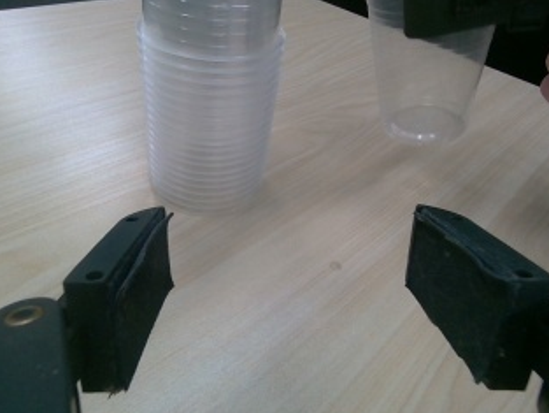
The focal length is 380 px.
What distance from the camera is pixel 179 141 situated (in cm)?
18.6

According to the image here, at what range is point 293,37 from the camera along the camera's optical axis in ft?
1.471

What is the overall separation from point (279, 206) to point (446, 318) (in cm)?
15.1

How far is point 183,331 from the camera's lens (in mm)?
164

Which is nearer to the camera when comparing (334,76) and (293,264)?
(293,264)

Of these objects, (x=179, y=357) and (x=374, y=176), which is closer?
(x=179, y=357)

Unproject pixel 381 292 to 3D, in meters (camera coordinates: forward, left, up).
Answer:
(0.198, -0.054, -0.044)

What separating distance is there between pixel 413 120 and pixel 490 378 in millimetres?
173

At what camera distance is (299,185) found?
0.250m

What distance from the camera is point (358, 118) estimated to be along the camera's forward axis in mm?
327

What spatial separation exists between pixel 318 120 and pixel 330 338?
0.633 ft

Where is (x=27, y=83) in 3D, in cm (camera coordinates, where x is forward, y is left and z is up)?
(29.0, 19.8, 9.9)

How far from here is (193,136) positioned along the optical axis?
0.183 m

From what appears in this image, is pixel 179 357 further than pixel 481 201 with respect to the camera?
No

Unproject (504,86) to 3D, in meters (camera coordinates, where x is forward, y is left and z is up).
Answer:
(0.425, -0.249, 0.130)

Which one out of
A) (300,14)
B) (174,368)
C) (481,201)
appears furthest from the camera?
(300,14)

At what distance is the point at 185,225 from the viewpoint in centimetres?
20.9

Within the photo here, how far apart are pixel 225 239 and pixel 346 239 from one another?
0.228 feet

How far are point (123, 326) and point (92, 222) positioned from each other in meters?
0.150

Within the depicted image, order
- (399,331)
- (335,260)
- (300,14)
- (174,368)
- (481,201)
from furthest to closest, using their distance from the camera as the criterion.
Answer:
(300,14) → (481,201) → (335,260) → (399,331) → (174,368)

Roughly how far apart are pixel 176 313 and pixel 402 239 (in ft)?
0.449

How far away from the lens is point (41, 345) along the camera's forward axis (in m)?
0.055

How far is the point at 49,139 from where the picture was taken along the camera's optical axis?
245 millimetres
